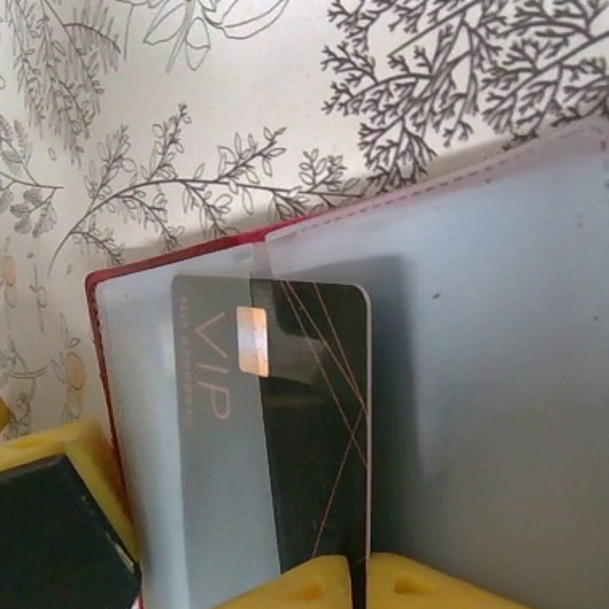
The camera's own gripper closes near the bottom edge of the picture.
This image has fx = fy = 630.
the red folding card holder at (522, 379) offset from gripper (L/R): right by 2.1cm
